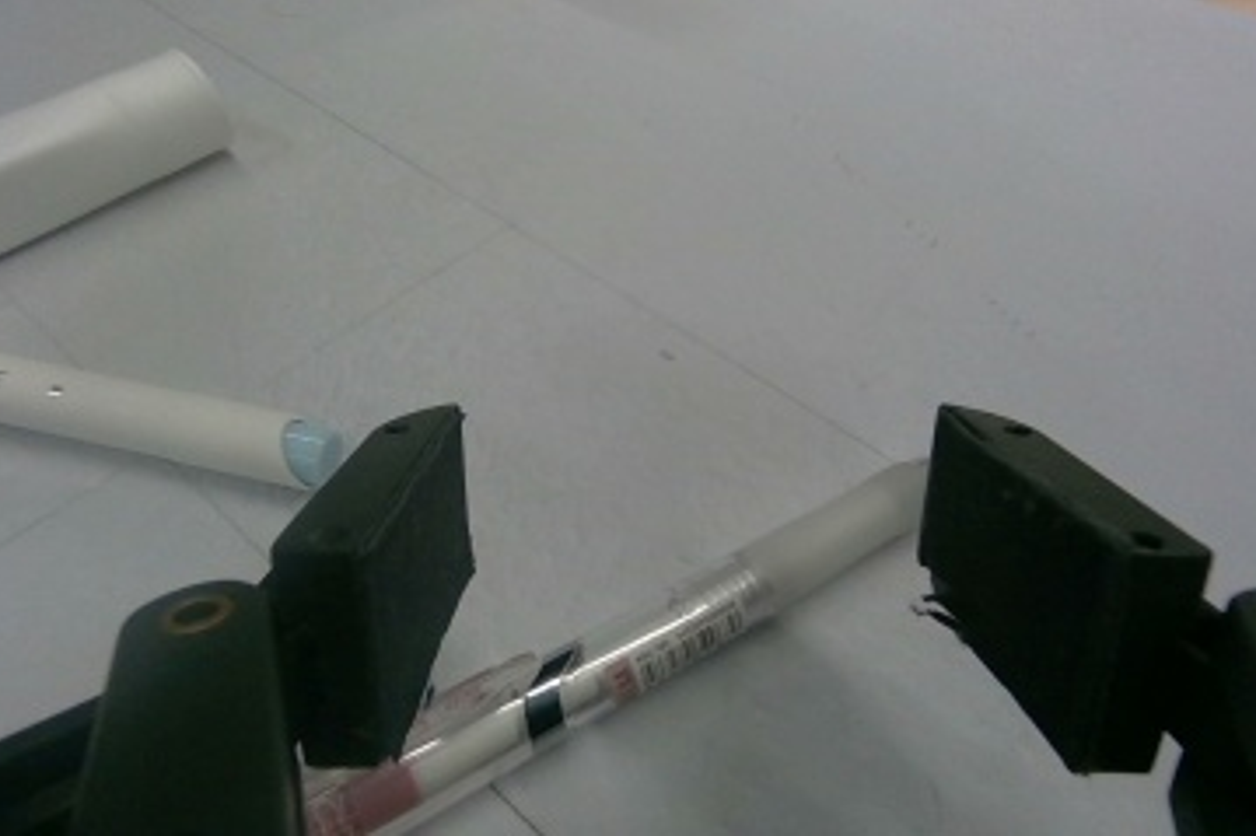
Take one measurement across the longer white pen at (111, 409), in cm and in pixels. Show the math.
Physical size ≈ 1.2 cm
Edge pixels: (104, 444), (118, 379)
Size in the image = √((118 - 104)² + (444 - 379)²) = 66 px
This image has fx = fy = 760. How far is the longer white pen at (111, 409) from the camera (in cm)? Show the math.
Depth = focal length · physical size / size in the image = 760 · 1.2 / 66 = 13.8 cm
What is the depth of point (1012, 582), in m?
0.08
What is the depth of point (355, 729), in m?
0.07
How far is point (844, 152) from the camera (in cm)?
22.0
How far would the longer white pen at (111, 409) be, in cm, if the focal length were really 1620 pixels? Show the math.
Depth = focal length · physical size / size in the image = 1620 · 1.2 / 66 = 29.5 cm
